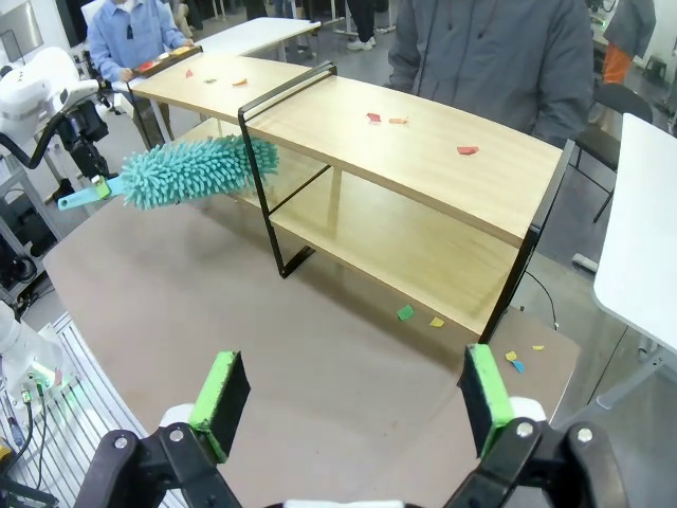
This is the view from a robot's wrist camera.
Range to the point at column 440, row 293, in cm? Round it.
Close to 51 centimeters.
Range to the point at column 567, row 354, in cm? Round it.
Close to 59 centimeters.
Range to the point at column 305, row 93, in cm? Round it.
Close to 55 centimeters.
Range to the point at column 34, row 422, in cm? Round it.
Close to 67 centimeters.
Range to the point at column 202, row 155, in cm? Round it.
Close to 60 centimeters.
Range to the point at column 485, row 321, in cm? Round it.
Close to 47 centimeters.
